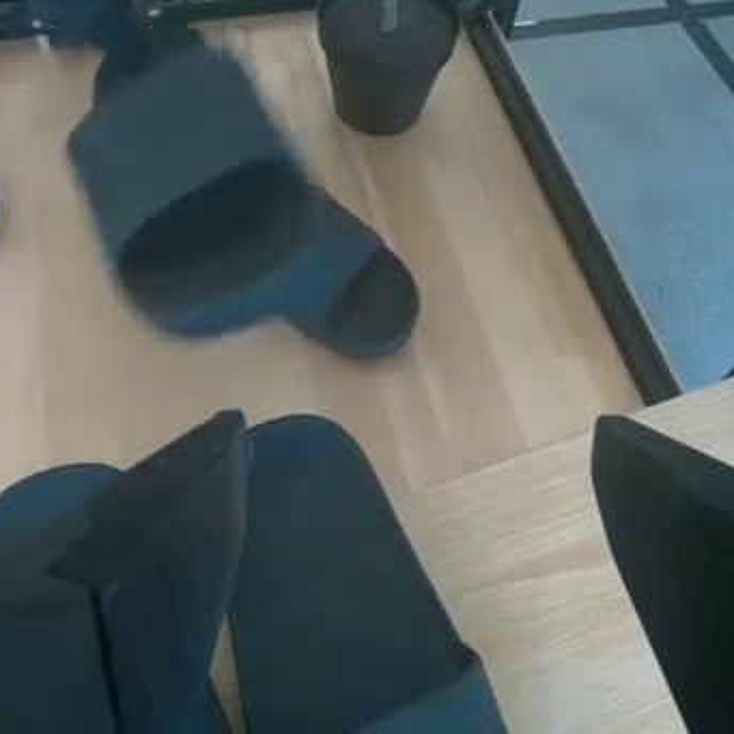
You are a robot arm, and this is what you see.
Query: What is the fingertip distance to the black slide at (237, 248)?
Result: 6.6 inches.
